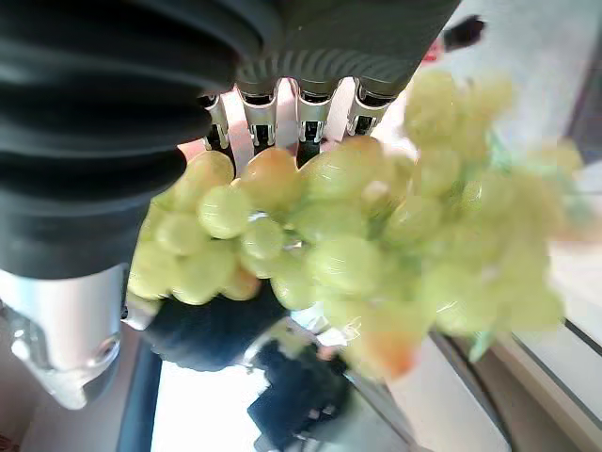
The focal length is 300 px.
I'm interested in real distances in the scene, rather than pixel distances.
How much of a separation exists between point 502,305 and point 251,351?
12.7 cm

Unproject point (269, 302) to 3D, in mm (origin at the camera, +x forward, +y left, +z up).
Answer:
(174, 11, -36)

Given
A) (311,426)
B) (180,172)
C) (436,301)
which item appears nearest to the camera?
(180,172)

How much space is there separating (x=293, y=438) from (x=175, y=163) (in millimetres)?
155

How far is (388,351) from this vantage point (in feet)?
0.371

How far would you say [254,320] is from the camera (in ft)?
0.574

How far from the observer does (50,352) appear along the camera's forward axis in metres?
0.074

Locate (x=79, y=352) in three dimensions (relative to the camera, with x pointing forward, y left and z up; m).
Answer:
(0.077, 0.054, -0.029)

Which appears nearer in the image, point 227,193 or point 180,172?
point 180,172

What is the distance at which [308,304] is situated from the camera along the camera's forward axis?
11.7 centimetres

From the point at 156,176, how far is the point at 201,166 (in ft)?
0.208

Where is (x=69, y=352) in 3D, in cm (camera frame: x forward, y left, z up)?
(7.6, 5.5, -2.8)

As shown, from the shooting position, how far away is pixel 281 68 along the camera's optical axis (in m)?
0.092

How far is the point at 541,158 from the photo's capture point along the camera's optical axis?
0.377 ft

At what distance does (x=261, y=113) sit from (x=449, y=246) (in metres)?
0.089

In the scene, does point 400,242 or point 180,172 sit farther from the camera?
point 400,242

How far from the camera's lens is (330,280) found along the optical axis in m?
0.104

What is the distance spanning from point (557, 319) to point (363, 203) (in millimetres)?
73

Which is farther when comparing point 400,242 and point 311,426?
point 311,426

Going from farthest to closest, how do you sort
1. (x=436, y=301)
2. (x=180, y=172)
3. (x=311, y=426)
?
1. (x=311, y=426)
2. (x=436, y=301)
3. (x=180, y=172)

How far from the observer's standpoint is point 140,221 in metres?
0.072

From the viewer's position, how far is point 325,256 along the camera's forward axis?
10.0 centimetres

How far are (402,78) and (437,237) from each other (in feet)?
0.183
